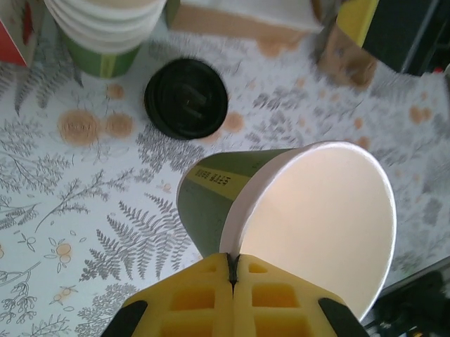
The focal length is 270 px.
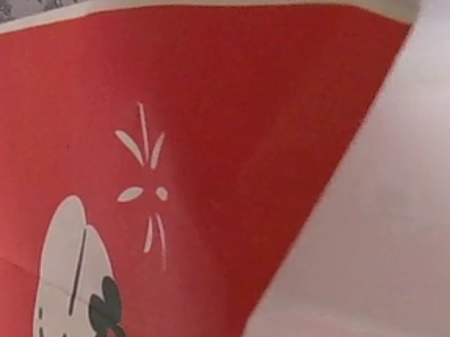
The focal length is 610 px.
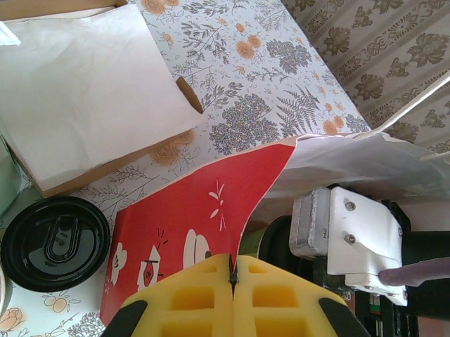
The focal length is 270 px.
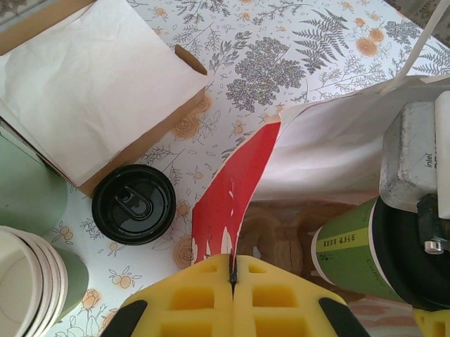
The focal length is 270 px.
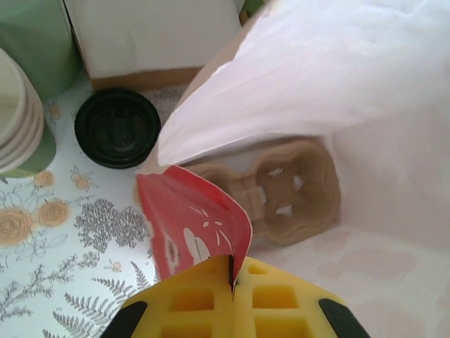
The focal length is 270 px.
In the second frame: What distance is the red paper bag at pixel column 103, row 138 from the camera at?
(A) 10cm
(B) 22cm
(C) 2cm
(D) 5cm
A
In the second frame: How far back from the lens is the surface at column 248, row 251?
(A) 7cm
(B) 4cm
A
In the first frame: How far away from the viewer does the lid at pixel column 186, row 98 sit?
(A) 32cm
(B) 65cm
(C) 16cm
A
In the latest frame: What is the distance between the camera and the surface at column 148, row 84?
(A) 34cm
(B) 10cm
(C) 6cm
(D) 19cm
A
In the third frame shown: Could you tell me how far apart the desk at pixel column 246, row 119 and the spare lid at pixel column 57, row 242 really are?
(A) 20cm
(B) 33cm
B
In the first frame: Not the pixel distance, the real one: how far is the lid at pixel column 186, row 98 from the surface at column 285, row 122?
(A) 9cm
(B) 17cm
B
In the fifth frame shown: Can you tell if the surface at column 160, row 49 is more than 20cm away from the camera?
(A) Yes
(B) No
A
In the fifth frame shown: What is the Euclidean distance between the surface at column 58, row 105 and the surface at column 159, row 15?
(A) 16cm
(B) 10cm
A
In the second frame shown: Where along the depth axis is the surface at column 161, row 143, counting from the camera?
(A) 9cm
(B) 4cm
A
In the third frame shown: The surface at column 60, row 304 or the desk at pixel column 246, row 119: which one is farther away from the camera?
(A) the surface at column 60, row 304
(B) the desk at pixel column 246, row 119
B
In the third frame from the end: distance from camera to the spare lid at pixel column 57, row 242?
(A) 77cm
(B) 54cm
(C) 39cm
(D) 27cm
D
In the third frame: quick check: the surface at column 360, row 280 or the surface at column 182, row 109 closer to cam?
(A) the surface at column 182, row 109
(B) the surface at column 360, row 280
B
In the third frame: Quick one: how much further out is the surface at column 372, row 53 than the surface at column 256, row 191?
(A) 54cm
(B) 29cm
A
